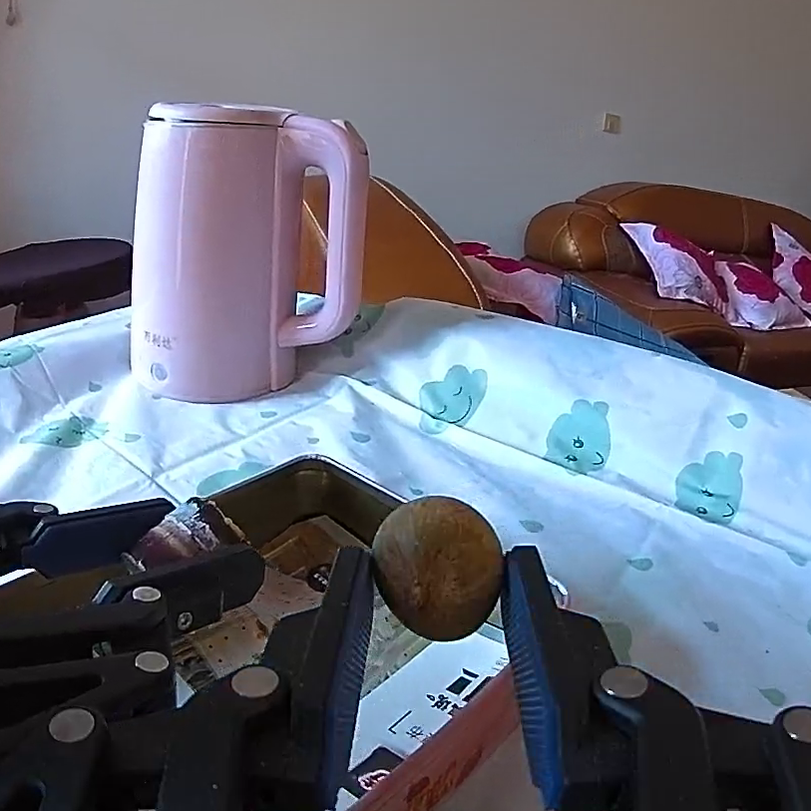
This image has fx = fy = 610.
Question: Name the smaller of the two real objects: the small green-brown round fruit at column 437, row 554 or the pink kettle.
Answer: the small green-brown round fruit

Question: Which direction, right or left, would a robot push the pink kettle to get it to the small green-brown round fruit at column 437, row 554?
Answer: right

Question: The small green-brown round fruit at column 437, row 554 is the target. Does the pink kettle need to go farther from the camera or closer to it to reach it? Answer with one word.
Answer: closer

